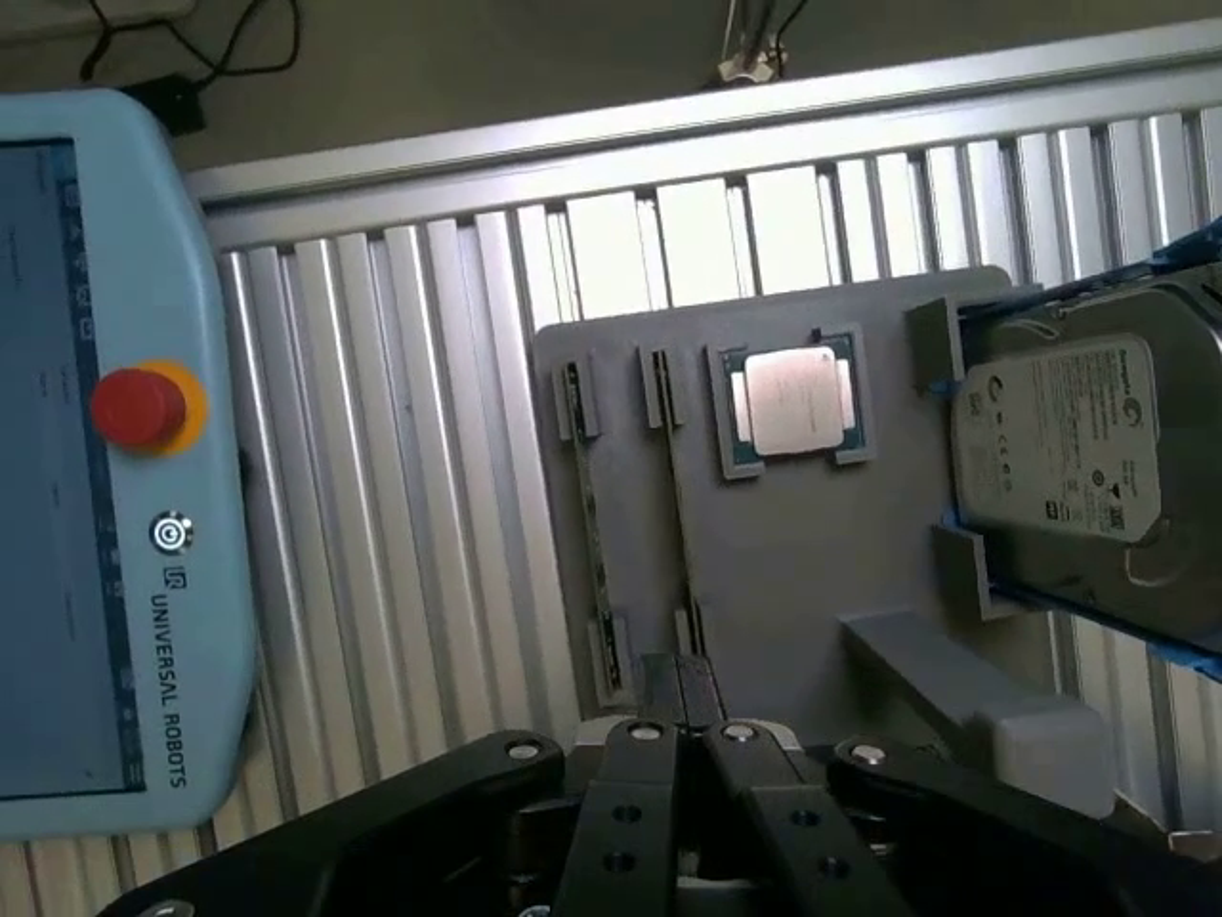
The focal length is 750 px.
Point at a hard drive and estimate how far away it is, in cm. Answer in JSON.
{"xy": [1079, 447], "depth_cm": 23.4}
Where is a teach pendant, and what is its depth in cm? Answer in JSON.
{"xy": [94, 480], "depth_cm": 29.7}
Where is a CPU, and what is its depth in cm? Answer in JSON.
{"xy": [793, 402], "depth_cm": 30.9}
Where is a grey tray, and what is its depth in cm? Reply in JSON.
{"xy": [800, 593], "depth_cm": 32.7}
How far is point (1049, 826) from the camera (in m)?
0.085
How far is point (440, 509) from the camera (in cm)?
33.4
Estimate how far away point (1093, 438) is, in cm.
22.7
